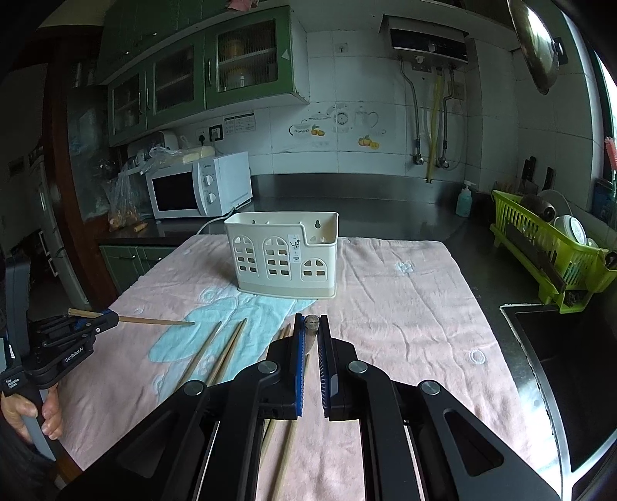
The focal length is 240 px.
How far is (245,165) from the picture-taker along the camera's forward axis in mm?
1054

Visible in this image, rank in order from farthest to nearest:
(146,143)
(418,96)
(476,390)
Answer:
(146,143) → (418,96) → (476,390)

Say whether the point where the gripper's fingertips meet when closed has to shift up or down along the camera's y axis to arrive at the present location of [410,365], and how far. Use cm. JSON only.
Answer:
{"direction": "down", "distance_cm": 10.5}

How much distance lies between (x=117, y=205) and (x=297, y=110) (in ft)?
3.524

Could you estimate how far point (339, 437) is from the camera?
0.689 feet

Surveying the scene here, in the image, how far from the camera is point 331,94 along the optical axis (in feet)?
3.000

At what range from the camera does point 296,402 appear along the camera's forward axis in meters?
0.061

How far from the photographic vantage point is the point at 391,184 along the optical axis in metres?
1.063

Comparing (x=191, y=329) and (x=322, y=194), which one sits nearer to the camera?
(x=191, y=329)

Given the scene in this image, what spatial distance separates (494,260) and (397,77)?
905 mm

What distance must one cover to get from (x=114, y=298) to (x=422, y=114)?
1.967 metres

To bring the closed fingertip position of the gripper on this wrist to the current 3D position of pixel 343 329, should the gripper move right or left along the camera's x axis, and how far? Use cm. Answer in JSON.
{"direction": "right", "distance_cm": 5.5}

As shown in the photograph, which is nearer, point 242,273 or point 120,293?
point 242,273

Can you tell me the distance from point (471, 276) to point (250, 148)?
1.133 m

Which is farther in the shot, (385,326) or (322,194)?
(322,194)

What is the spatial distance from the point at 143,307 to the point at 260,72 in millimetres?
944

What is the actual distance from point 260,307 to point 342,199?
0.813m

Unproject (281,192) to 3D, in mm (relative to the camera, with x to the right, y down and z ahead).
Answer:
(-133, -360, 1185)

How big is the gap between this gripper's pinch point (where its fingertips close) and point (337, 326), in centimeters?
24.9

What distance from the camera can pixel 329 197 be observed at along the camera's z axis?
3.775 feet

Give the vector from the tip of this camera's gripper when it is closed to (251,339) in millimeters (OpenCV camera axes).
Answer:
(-89, 84, 221)

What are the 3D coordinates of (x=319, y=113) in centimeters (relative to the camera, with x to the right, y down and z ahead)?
(5.7, -71.0, 97.3)

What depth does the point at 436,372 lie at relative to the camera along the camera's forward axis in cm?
26.6

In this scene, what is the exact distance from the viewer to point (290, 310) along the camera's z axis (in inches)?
16.07

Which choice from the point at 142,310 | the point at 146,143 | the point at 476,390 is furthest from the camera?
the point at 146,143

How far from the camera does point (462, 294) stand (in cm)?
40.7

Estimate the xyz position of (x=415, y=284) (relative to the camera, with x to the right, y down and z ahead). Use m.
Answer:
(0.222, 0.045, 0.450)
